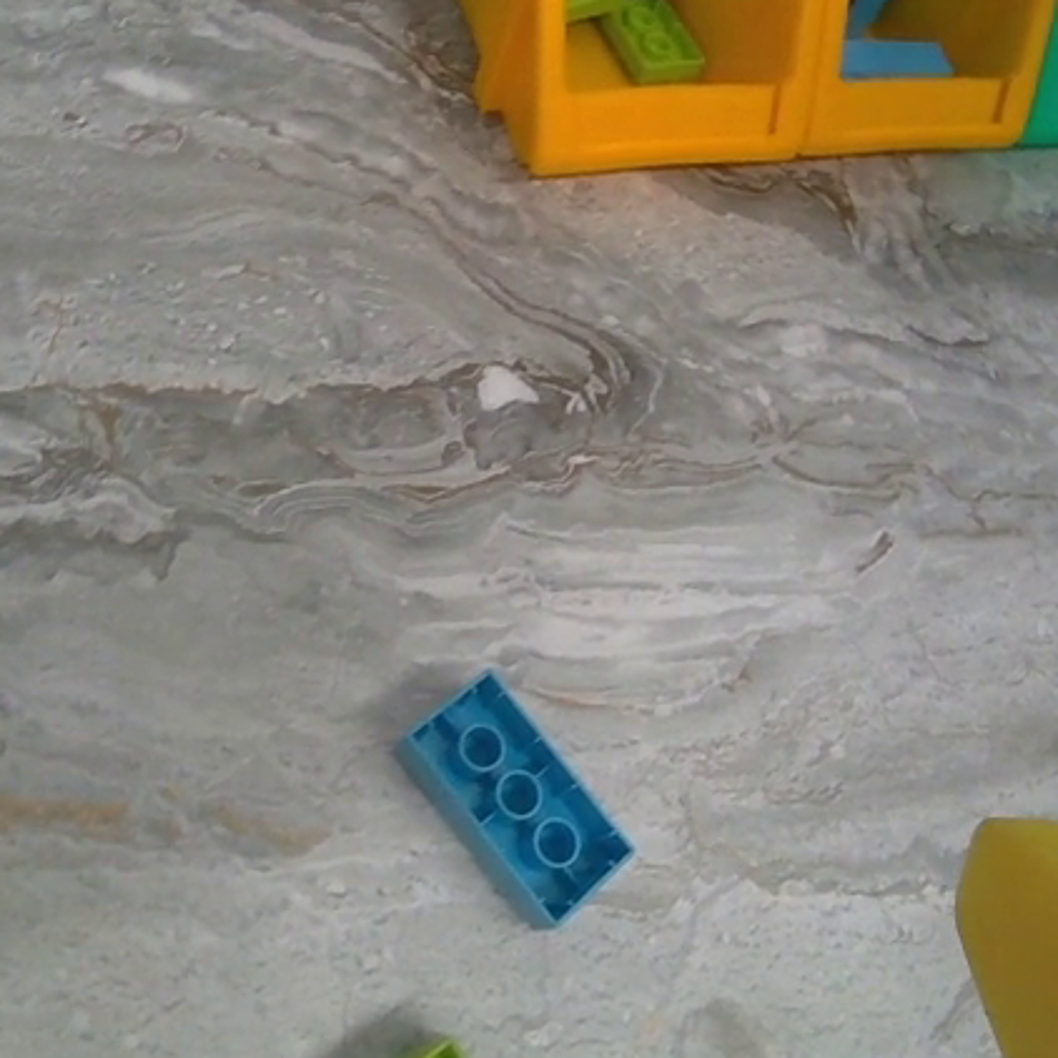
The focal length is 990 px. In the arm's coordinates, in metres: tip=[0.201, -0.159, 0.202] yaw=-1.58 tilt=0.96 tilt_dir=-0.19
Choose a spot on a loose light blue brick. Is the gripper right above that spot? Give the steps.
Loose light blue brick: at (520, 796)
Where the gripper would land: (292, 972)
Offset right in the image: about 0.059 m
Offset up in the image: about 0.045 m
Image right, in the arm's axes = (cos(yaw), sin(yaw)) = (cos(-1.58), sin(-1.58)) = (-0.009, -1.000)
Image up, in the arm's axes = (-sin(yaw), cos(yaw)) = (1.000, -0.009)
Move = offset right * image right + offset up * image up = 0.059 * (-0.009, -1.000) + 0.045 * (1.000, -0.009) = (0.044, -0.059) m
New position = tip + move = (0.201, -0.159) + (0.044, -0.059) = (0.245, -0.218) m
Length of the move = sqrt(0.044^2 + (-0.059)^2) = 0.074 m
Lined up (within 0.02 m)? 0.074 >= 0.02, so no
